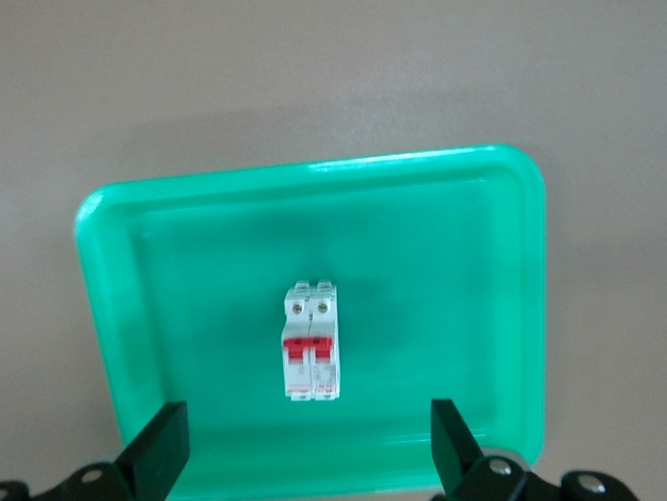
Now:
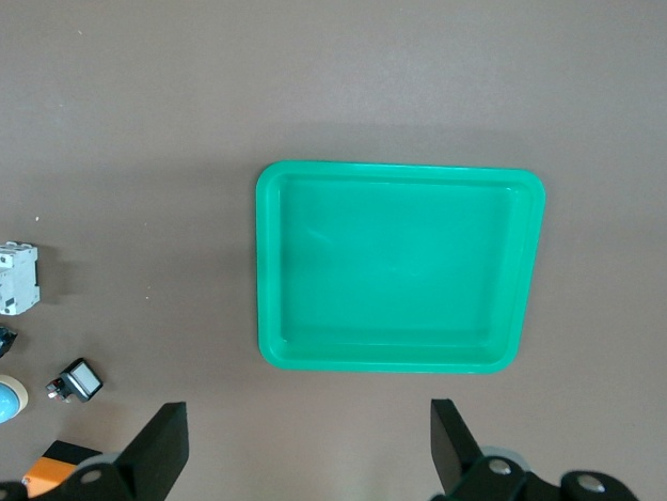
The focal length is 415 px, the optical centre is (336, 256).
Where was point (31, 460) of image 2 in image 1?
out of view
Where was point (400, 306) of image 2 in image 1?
[345, 384]
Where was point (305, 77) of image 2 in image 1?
[132, 52]
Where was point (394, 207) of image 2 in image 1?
[306, 234]
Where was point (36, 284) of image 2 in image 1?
out of view
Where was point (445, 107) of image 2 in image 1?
[357, 65]
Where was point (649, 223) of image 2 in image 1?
out of view
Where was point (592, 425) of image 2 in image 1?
out of view
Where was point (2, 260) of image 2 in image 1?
out of view
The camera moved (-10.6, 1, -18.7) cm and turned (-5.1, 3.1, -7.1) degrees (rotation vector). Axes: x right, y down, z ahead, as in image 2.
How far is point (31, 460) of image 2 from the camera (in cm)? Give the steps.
Match in image 1: out of view, so can't triangulate
Estimated depth ≈ 60.5 cm
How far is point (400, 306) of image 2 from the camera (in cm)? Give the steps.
Match in image 1: (345, 384)
Lens distortion: small
Corrected for the turn = (345, 384) rotated by (5.1, -3.1, 7.1) degrees = (309, 343)
Shift in x = 309 - 400 = -91 px
Pixels from centre = 309 - 336 = -27 px
Depth = (focal length × move right - pixels from centre × move ahead) / shift = (415 × (-10.6) - (-27) × (-18.7)) / (-91) = (-4399 - 504.9) / (-91) = -4903.9 / (-91) = 53.9 cm
